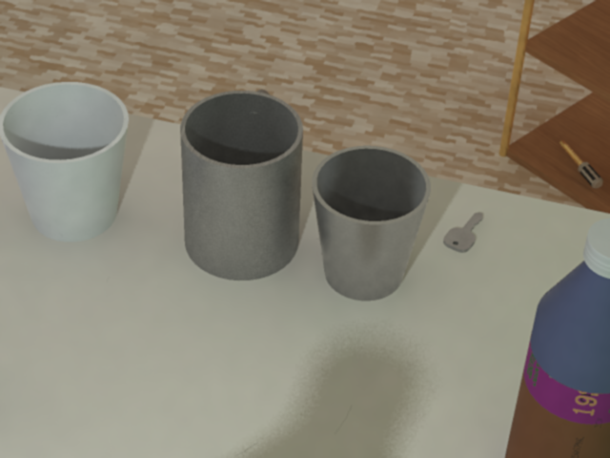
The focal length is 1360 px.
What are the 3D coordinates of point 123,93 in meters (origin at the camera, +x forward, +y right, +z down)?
(2.222, -0.296, -0.220)

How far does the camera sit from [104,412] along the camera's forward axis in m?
0.83

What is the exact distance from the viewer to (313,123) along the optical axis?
2182mm

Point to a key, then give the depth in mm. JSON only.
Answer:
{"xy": [462, 235], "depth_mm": 946}

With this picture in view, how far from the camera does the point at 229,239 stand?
886mm

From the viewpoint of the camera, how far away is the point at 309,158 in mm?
1005

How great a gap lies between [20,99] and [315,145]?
1246 mm

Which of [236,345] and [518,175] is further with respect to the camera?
[518,175]

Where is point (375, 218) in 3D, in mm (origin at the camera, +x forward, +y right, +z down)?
(921, 47, -7)

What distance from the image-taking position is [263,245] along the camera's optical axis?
0.89 meters

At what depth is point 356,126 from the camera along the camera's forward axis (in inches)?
85.84

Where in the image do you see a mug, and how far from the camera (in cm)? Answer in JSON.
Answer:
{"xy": [241, 200], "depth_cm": 86.2}

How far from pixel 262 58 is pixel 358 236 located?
148.8 centimetres

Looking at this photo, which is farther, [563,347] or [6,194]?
[6,194]

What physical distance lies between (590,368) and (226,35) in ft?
5.69

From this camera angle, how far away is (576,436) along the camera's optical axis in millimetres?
721

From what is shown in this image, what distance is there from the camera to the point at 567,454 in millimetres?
733

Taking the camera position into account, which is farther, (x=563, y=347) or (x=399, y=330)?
(x=399, y=330)

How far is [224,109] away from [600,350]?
13.06 inches
